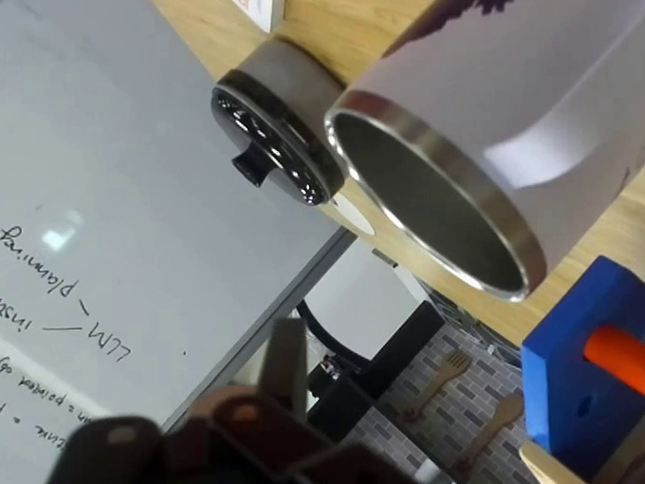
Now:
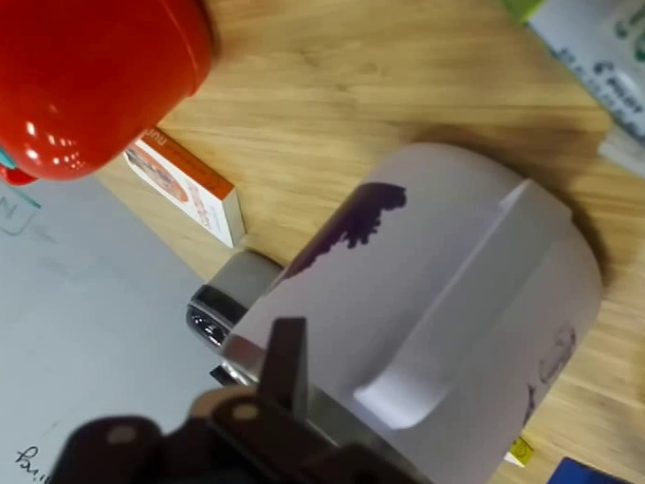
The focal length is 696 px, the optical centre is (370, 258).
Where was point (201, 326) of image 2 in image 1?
[228, 111]
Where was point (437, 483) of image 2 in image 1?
[543, 242]
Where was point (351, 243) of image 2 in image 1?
[485, 10]
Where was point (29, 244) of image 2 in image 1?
[12, 16]
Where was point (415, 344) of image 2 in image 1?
[573, 102]
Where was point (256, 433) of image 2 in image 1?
on the gripper
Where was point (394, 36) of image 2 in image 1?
out of view
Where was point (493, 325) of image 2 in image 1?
[643, 94]
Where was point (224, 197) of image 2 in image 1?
out of view
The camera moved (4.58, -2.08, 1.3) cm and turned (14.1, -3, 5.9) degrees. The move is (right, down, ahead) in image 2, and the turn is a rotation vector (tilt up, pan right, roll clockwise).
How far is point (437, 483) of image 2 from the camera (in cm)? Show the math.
Same point in image 1: (543, 242)
Lens distortion: small
Corrected for the turn = (543, 242) rotated by (-14.1, 3, -5.9) degrees = (593, 396)
Parallax in x = 593 - 437 = 156 px
Pixels from centre = 593 - 370 = 223 px
Depth = (focal length * move right - pixels from centre * move ahead) / parallax = (696 * 4.58 - 223 * 1.3) / 156 = (3187.68 - 289.9) / 156 = 2897.78 / 156 = 18.6 cm
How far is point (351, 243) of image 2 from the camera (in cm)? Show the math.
Same point in image 1: (485, 10)
Lens distortion: small
Corrected for the turn = (485, 10) rotated by (-14.1, 3, -5.9) degrees = (499, 178)
Parallax in x = 499 - 351 = 148 px
Pixels from centre = 499 - 370 = 129 px
Depth = (focal length * move right - pixels from centre * move ahead) / parallax = (696 * 4.58 - 129 * 1.3) / 148 = (3187.68 - 167.7) / 148 = 3019.98 / 148 = 20.4 cm
